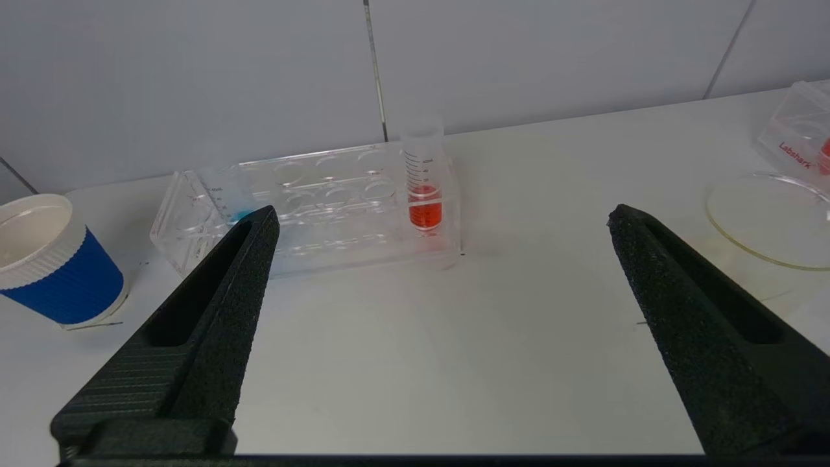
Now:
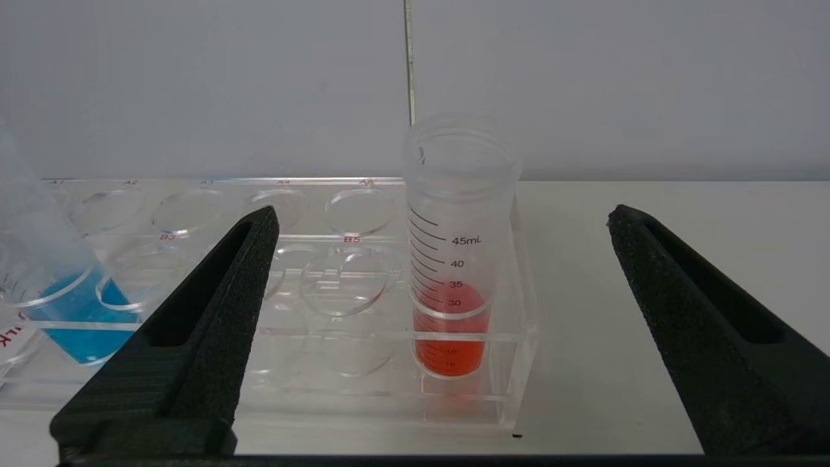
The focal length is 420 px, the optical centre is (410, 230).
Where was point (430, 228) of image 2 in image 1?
[413, 159]
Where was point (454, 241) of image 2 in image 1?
[423, 162]
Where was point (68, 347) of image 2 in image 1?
hidden
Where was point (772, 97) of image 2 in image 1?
[586, 66]
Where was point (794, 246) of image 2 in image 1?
[605, 151]
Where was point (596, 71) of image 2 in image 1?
[485, 64]
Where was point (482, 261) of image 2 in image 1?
[434, 169]
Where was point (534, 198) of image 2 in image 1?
[461, 143]
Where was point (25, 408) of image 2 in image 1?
hidden
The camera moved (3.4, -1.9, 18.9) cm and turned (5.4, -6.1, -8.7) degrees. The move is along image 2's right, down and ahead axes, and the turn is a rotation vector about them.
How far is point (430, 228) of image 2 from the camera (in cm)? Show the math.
In image 1: (413, 159)
Lens distortion: small
With the camera's turn undone = (413, 159) rotated by (-5.4, 6.1, 8.7) degrees = (465, 203)
Disparity in x = 465 - 430 = 35 px
Pixels from centre = 465 - 410 = 55 px
Depth = (focal length · move right - pixels from centre · move ahead) / disparity = (420 · 3.4 - 55 · 18.9) / 35 = (1428 - 1039.5) / 35 = 388.5 / 35 = 11.1 cm
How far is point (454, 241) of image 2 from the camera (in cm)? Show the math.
In image 1: (423, 162)
Lens distortion: small
With the camera's turn undone = (423, 162) rotated by (-5.4, 6.1, 8.7) degrees = (475, 208)
Disparity in y = 208 - 241 = -33 px
Pixels from centre = 208 - 230 = -22 px
Depth = (focal length · move down - pixels from centre · move ahead) / disparity = (420 · (-1.9) - (-22) · 18.9) / (-33) = (-798 - (-415.8)) / (-33) = -382.2 / (-33) = 11.6 cm
